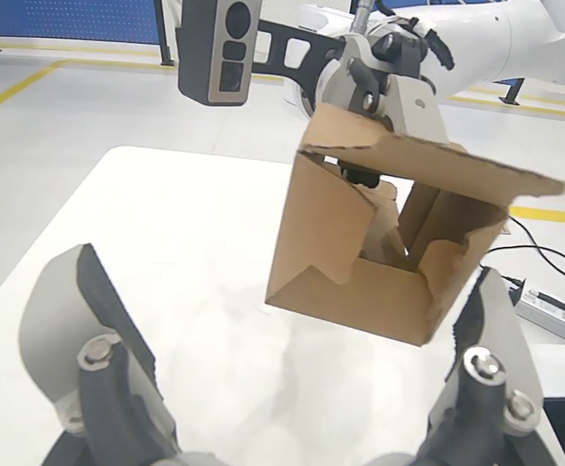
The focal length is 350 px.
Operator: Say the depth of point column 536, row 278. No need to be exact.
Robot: 135cm
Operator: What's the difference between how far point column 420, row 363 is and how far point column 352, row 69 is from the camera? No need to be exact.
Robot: 18cm
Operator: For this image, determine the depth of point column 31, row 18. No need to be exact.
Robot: 282cm
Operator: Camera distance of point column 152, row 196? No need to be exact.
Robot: 55cm
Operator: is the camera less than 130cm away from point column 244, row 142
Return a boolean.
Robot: false
